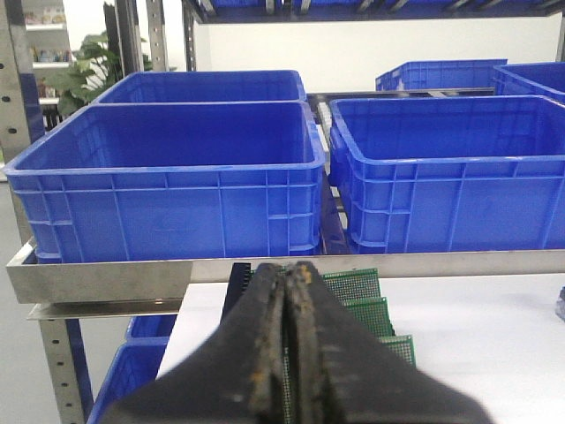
> Measure how much further back the spot at (161, 147) is relative to the spot at (526, 340). Tell me briefly.
Just about 0.37 m.
> Measure how much further back the spot at (517, 84) is relative to the spot at (205, 162). Tell me briefly.
Just about 0.14 m.
> Measure how much further back the spot at (157, 353) is relative to the spot at (17, 49). Tell me briefly.
Just about 0.33 m.
> How far does the camera sit from the spot at (110, 305)? Tell me briefly.
Maybe 0.66 m.
> Taking depth into account, what's the distance between the spot at (517, 84) and the spot at (161, 147)? Tell me briefly.
Estimated: 0.83 m.
> How far do you reckon the spot at (157, 353) is from the spot at (110, 305)? Tell me briefly.
About 0.37 m apart.
